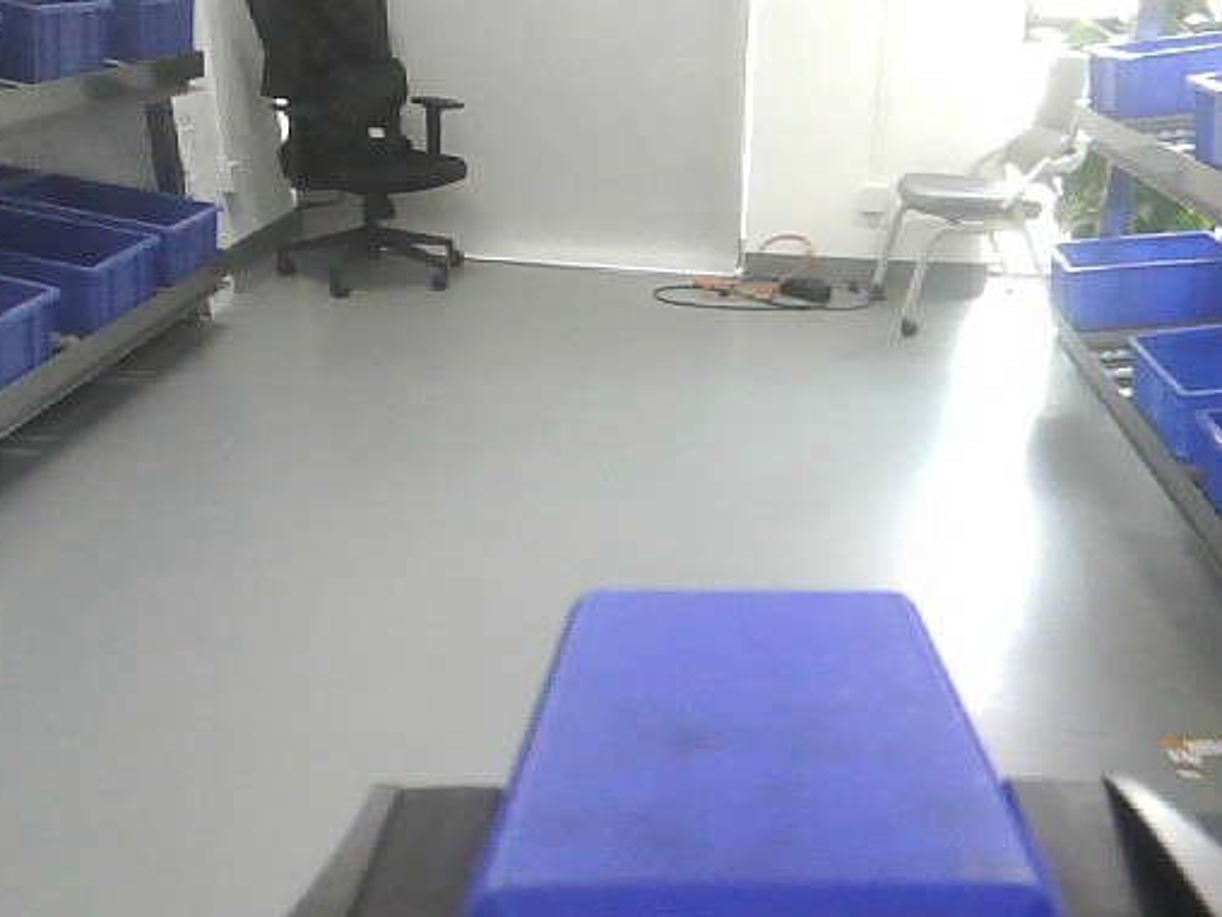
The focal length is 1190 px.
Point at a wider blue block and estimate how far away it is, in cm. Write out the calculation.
Location: (761, 901)
Edge pixels: (479, 873), (1042, 873)
Apparent span = 1042 - 479 = 563 px
True span ≈ 3.9 cm
Distance = focal length * true span / apparent span = 1190 * 3.9 / 563 = 8.2 cm
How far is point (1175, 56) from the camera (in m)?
2.910
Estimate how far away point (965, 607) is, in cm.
222.3
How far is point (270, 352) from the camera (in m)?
3.375
